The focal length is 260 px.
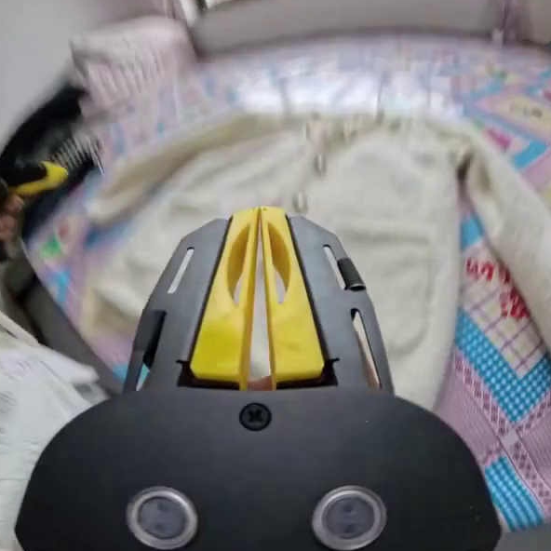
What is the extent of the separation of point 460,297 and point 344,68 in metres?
0.96

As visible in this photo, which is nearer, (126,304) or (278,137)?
(126,304)

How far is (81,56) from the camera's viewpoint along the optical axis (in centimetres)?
100.1

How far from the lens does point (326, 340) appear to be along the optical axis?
0.07 meters

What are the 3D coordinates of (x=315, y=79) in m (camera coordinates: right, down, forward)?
(0.152, -0.691, 0.758)

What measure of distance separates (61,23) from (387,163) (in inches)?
94.67

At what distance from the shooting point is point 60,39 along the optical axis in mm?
955

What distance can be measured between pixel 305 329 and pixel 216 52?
7.812 feet

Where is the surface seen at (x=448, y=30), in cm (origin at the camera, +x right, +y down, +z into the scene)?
(115.2, -145.4, 94.2)

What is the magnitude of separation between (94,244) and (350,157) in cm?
60.4

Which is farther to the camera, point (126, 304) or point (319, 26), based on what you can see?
point (319, 26)

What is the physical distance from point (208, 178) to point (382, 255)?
356mm

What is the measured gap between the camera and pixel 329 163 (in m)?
0.45

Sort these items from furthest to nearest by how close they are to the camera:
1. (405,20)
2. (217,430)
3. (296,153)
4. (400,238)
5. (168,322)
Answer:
(405,20)
(296,153)
(400,238)
(168,322)
(217,430)

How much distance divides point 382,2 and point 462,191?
5.522ft

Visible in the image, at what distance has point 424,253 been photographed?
29.9 centimetres

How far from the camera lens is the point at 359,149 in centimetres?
43.8

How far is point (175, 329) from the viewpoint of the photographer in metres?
0.07

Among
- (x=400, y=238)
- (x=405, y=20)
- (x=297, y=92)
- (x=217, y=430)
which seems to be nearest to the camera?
(x=217, y=430)

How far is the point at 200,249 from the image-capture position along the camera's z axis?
0.302 feet

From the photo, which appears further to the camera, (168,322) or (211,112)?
(211,112)

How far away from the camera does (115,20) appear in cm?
116.4

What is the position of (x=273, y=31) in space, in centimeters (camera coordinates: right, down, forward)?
(0.2, -171.3, 132.4)
